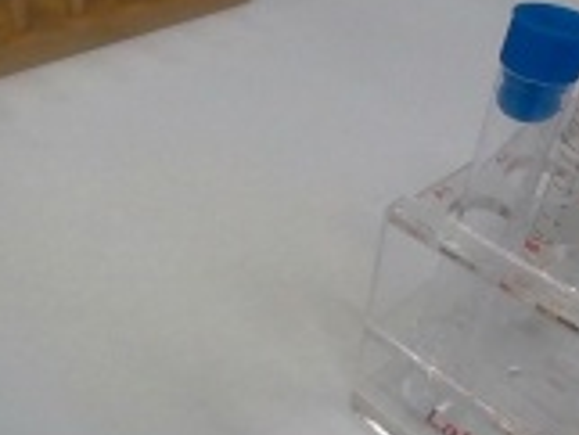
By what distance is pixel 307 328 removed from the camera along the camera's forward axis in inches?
9.74

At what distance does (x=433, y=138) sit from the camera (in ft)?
1.114

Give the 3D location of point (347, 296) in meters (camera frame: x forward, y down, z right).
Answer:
(0.260, 0.025, 0.018)

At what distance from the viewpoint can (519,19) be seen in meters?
0.155

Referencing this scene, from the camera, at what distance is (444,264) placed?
18.4 centimetres

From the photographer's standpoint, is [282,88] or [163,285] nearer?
[163,285]

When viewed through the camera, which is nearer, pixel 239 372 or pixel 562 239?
pixel 562 239

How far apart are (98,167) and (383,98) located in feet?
0.442

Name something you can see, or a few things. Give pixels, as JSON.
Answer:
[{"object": "clear rack", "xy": [523, 418]}]

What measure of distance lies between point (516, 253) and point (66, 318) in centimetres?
13.6

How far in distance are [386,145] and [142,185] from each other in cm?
10.3

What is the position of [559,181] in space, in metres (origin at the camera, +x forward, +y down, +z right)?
(0.201, -0.009, 0.064)

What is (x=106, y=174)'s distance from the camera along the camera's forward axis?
0.989 ft

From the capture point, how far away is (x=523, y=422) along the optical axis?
0.183 meters

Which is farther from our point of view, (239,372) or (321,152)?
(321,152)

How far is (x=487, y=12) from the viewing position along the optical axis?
17.51 inches

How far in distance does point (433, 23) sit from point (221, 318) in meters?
0.247

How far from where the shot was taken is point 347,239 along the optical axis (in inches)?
11.14
